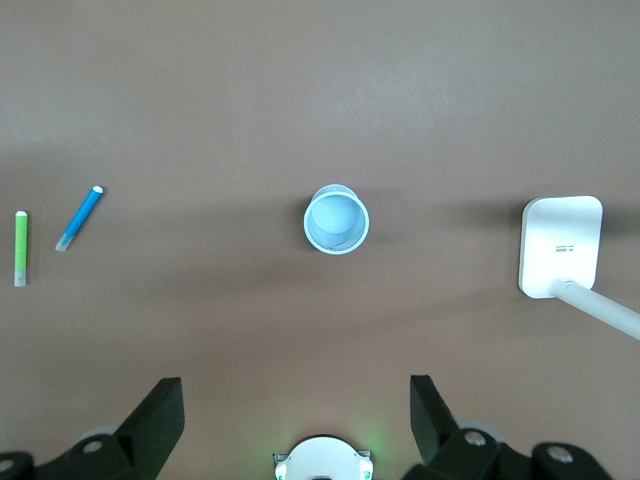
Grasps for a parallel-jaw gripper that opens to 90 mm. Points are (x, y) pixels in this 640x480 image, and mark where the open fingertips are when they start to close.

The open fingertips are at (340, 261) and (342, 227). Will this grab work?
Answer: Yes

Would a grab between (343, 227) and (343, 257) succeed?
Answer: Yes

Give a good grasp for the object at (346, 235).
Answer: [[334, 217], [380, 224]]

